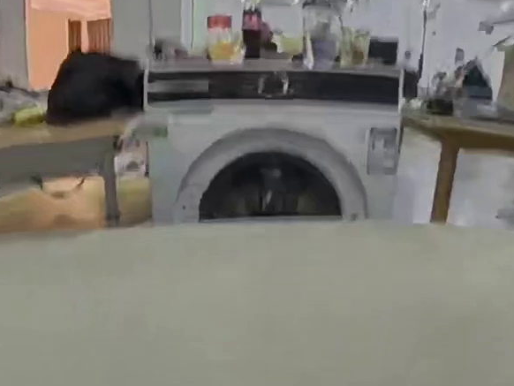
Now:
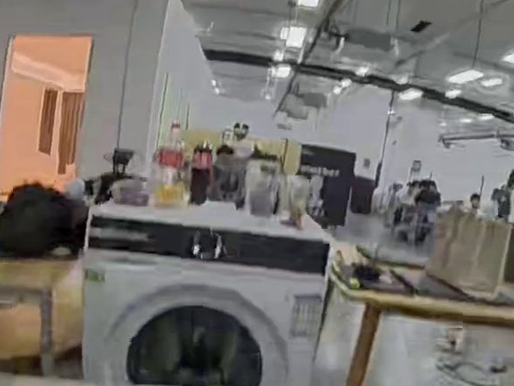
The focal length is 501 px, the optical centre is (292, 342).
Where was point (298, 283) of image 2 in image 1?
[372, 117]
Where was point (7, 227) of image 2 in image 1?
[60, 93]
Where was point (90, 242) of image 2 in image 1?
[149, 98]
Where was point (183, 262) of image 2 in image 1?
[249, 105]
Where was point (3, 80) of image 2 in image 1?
[24, 15]
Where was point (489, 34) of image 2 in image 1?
out of view
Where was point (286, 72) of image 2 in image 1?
out of view
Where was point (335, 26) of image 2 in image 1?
out of view
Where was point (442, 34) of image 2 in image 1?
out of view
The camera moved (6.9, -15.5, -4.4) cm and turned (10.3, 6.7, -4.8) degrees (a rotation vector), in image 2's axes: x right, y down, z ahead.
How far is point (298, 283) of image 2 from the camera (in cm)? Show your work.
Match in image 1: (372, 117)
Lens distortion: too large to triangulate
Estimated depth ~ 118.4 cm
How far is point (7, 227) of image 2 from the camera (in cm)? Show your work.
Match in image 1: (60, 93)
Lens distortion: too large to triangulate
Estimated depth ~ 101.5 cm
